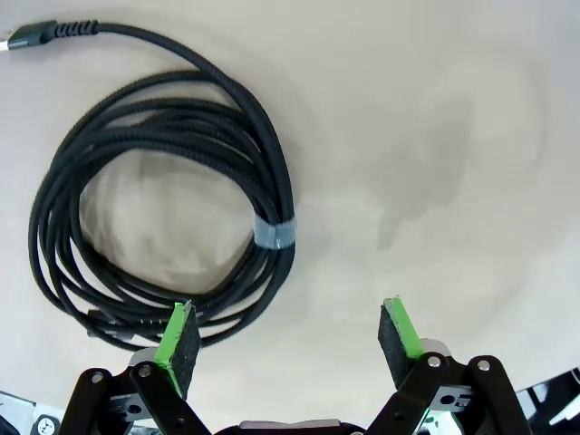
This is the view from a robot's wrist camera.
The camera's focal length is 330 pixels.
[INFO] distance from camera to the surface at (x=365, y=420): 29.9 centimeters
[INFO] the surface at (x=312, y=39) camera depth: 11.6 centimeters
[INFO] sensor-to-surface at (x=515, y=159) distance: 14.9 centimeters
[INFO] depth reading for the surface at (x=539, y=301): 22.4 centimeters
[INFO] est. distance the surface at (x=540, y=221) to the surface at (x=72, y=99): 27.6 centimeters
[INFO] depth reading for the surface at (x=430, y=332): 22.0 centimeters
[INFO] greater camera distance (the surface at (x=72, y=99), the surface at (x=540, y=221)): the surface at (x=540, y=221)
